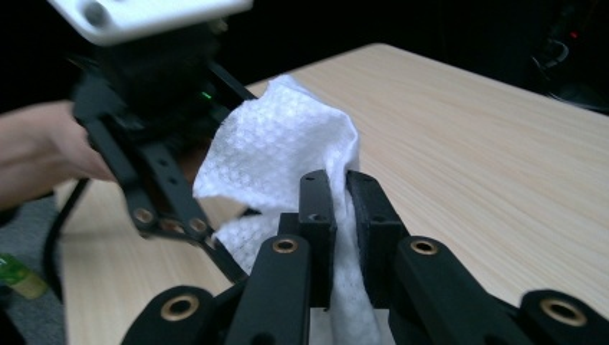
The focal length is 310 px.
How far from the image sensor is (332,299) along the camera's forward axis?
3.12 inches

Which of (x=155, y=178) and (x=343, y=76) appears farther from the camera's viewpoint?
(x=343, y=76)

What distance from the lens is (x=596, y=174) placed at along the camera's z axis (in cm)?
31.4

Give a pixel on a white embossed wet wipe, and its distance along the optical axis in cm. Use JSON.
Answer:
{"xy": [287, 151], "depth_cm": 11.5}

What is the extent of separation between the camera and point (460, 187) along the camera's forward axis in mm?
313

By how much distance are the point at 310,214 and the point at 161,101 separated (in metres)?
0.11

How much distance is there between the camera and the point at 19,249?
1.03 meters

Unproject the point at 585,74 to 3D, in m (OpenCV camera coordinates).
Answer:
(1.390, -0.486, 1.534)

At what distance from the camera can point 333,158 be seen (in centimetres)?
11.1

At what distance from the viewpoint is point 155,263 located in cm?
27.0

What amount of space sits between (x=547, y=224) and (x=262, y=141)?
0.933 feet

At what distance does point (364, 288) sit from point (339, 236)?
0.59 inches

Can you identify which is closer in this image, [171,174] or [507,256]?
[171,174]

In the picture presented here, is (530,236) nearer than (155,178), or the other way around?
(155,178)

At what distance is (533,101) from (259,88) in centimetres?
40.6

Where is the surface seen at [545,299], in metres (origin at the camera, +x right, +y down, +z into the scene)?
(0.042, 0.022, 0.054)

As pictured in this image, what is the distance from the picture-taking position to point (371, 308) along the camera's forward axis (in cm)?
7.8

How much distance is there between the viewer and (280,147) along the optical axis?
0.374ft
